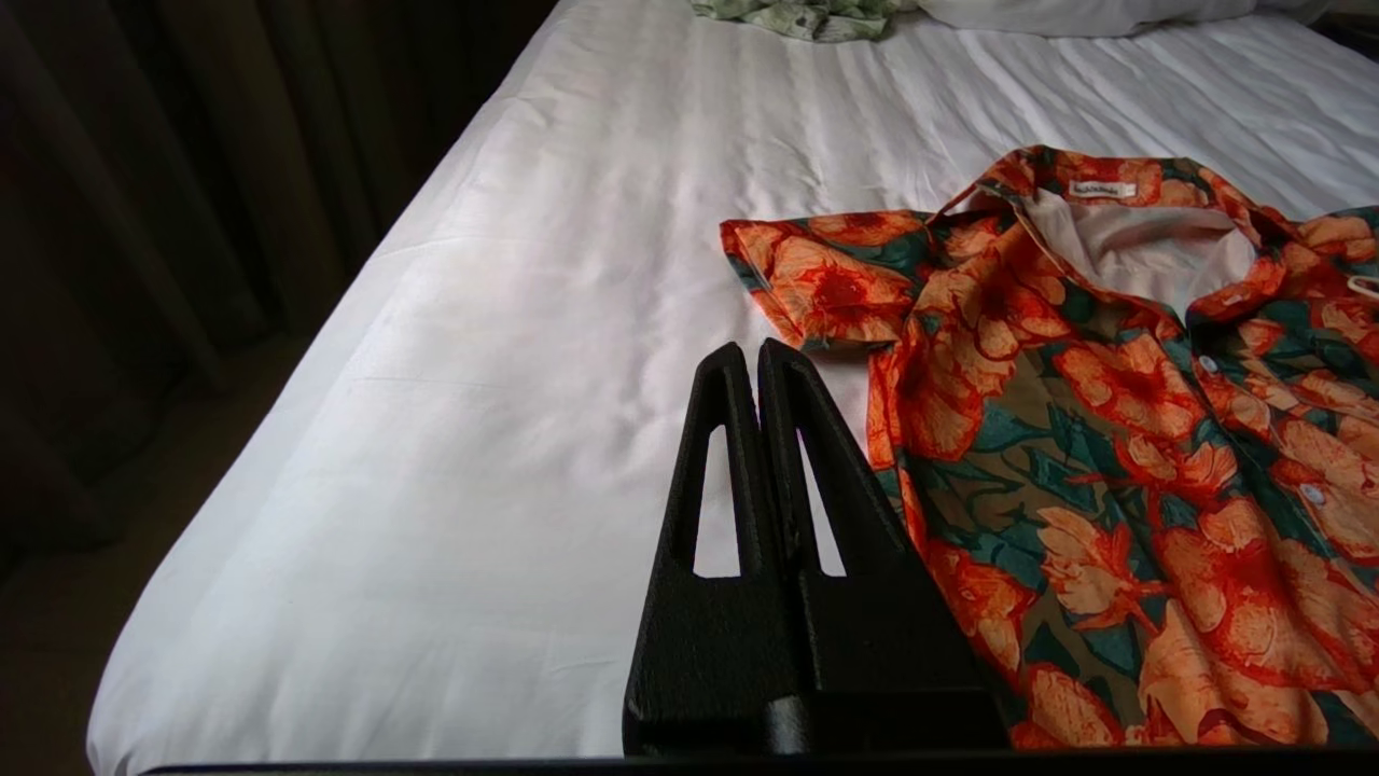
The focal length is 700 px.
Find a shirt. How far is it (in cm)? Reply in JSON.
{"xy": [1117, 330], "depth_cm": 49.6}
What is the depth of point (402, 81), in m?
1.693
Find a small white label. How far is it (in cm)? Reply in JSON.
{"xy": [1117, 190], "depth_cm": 64.6}
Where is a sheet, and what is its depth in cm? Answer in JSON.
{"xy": [385, 615], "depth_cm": 26.9}
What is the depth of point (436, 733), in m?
0.244
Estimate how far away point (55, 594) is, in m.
0.941
